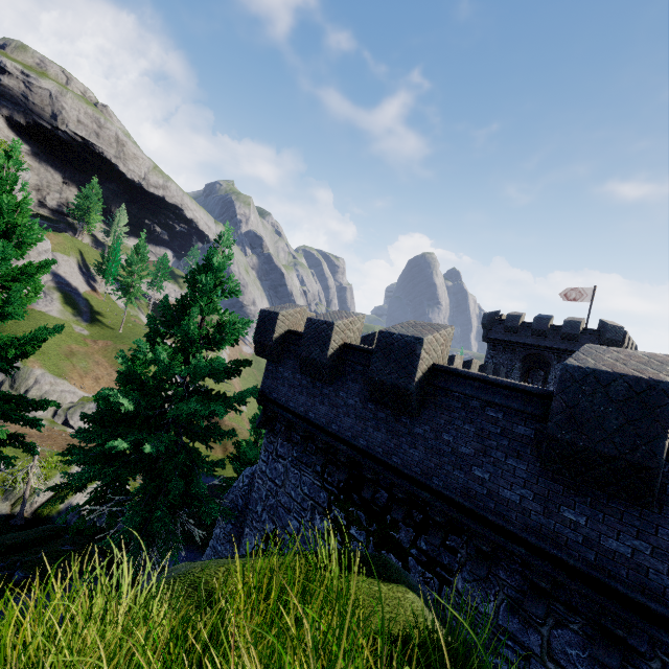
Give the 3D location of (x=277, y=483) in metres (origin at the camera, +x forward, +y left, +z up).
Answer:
(11.80, 2.01, -5.25)

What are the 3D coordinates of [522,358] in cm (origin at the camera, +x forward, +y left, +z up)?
(3350, -1879, -236)

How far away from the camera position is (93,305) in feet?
183

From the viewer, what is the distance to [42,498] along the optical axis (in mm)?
20609

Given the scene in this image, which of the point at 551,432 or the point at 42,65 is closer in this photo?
the point at 551,432

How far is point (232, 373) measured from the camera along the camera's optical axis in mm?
12531

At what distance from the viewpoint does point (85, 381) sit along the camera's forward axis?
41062 millimetres

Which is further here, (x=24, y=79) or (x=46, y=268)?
(x=24, y=79)

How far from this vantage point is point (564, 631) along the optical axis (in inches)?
221

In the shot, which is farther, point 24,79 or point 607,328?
point 24,79

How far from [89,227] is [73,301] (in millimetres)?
23862

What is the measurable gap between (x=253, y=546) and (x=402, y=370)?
939 cm

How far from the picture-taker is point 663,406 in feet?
14.9

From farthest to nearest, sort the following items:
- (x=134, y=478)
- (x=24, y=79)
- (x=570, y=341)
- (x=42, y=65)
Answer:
(x=42, y=65) → (x=24, y=79) → (x=570, y=341) → (x=134, y=478)

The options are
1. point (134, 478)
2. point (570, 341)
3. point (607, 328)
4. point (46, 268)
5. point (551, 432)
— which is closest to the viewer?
point (551, 432)

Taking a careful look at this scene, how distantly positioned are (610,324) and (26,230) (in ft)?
122

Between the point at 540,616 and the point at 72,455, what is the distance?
16838mm

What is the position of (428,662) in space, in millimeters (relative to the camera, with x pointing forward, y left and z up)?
(2850, -797, -2792)

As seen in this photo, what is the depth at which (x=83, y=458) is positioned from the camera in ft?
36.1

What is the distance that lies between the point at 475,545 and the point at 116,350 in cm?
5508

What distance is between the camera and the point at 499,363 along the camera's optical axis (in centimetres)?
3497

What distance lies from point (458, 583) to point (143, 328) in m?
64.6

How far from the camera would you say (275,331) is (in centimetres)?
1184
